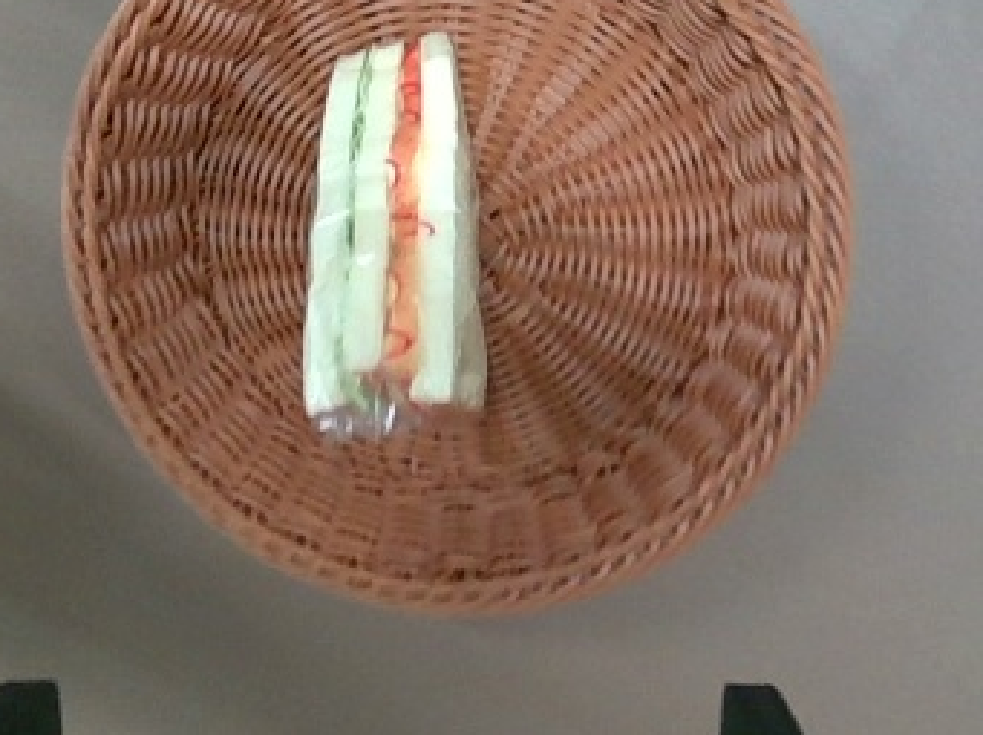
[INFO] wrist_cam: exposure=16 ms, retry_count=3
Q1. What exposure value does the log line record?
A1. 16 ms

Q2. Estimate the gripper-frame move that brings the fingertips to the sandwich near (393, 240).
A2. 1.7 centimeters left / 5.0 centimeters up / 22.1 centimeters forward.

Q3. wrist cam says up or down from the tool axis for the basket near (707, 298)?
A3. Up.

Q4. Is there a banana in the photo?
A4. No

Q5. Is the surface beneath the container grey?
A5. Yes

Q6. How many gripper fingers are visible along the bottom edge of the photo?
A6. Two

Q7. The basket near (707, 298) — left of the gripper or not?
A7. No.

